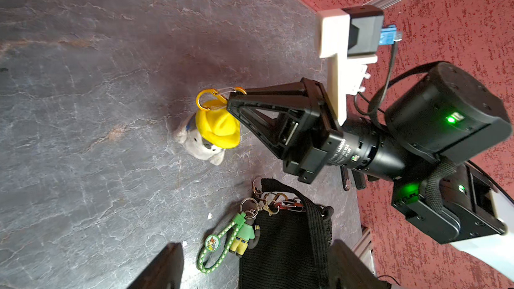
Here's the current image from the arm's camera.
[request] Approach-axis distance from fingertips to the black woven strap @ <270, 184>, please.
[reply] The black woven strap @ <270, 184>: 223 millimetres.
[request] Gripper needs to go left or right to reach the bag @ <283, 271>?
[reply] Easy: right.
[request] Give me the range from the camera to the bag @ <283, 271>.
[reply] Depth: 310 millimetres.
[request] Should the end effector go left or right so it's aligned with the black woven strap @ <270, 184>?
[reply] My answer: right.
